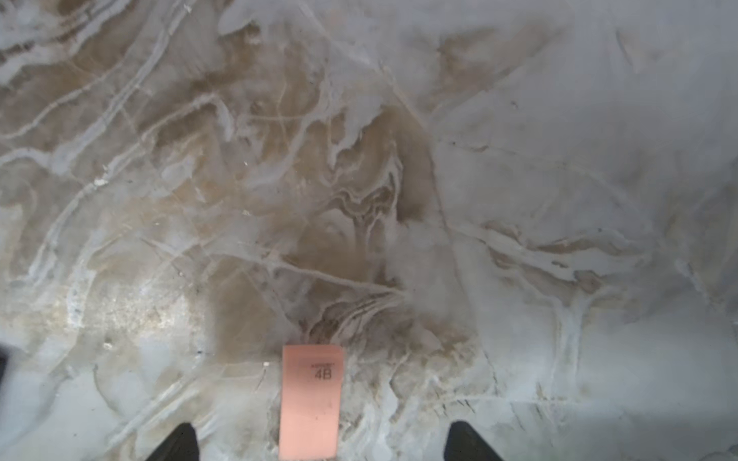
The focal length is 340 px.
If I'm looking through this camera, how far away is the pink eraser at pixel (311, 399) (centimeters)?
13.6cm
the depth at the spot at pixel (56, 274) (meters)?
0.113m
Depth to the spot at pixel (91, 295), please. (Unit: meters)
0.117m
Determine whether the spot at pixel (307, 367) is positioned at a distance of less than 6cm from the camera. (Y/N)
N
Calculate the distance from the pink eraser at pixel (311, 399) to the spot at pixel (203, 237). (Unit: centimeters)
7.5cm
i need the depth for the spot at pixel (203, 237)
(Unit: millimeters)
126mm
